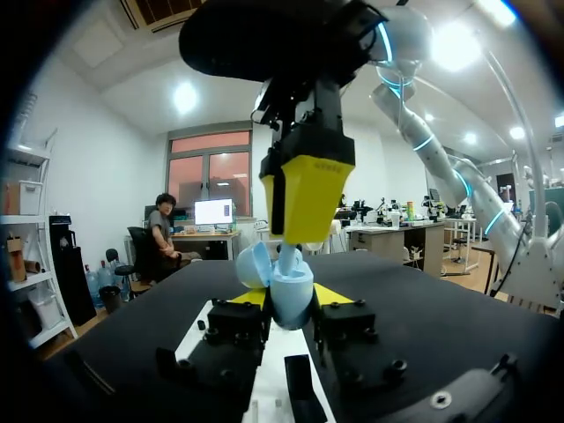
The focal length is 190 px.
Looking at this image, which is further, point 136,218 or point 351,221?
point 136,218

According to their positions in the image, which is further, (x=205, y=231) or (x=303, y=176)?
(x=205, y=231)

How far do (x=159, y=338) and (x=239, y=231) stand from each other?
231.2 cm

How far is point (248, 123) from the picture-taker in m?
2.717

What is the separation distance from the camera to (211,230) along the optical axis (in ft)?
7.013

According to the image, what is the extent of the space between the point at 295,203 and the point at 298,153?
0.063 ft

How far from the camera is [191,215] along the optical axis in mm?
2585

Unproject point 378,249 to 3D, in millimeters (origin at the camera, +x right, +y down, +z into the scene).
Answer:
(736, 288, 1409)

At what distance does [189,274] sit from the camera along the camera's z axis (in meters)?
0.464

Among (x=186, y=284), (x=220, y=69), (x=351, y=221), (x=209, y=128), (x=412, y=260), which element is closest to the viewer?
(x=220, y=69)

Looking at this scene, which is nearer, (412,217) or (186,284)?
(186,284)

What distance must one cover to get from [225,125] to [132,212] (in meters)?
2.017

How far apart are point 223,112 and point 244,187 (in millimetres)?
1225

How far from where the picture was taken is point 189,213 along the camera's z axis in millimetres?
2580

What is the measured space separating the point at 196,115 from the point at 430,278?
3086 millimetres

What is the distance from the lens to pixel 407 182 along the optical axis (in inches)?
112.80

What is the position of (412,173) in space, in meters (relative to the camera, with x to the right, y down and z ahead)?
(2.310, -0.797, 2.882)

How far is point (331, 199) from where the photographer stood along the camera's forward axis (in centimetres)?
7.5

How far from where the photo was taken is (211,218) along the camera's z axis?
219.9 cm

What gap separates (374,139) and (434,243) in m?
2.092

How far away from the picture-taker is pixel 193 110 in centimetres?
209.2

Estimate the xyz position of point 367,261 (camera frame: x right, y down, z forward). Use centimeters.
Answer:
(24.2, 14.3, 53.1)

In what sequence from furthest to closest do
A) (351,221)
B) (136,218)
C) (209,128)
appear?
(209,128)
(136,218)
(351,221)
